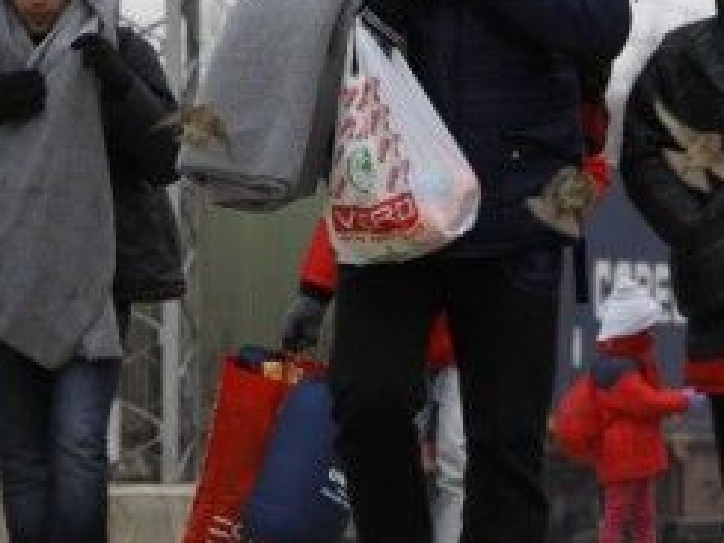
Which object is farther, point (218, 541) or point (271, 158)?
point (218, 541)

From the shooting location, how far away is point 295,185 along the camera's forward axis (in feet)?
56.7

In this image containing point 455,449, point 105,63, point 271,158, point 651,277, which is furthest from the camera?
point 651,277

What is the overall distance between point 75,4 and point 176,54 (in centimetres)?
2352

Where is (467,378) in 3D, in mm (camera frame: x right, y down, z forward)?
(207, 210, 17538)

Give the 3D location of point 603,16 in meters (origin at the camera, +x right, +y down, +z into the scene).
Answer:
(0.46, -0.49, 17.08)

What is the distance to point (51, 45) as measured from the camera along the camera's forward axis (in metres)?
21.3

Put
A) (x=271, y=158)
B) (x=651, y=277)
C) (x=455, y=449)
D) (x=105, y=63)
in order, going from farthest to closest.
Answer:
(x=651, y=277) → (x=455, y=449) → (x=105, y=63) → (x=271, y=158)

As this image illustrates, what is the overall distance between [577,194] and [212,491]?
4595 mm

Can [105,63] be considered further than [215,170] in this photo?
Yes

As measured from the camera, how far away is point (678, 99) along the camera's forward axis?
1781 cm

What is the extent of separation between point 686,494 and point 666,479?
3.20 feet

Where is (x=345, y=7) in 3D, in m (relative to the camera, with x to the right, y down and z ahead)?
(-0.03, -0.51, 17.16)

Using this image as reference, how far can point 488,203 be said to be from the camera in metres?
17.3

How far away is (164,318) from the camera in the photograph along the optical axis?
4574cm

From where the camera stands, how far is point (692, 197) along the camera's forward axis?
17.7 metres

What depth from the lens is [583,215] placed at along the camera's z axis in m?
17.3

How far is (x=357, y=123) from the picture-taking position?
1714 cm

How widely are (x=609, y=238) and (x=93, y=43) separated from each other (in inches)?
2171

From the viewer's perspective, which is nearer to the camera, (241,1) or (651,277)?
(241,1)

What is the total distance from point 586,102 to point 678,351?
5874 cm

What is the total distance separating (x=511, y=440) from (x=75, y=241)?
13.0ft

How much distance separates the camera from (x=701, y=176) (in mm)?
17495
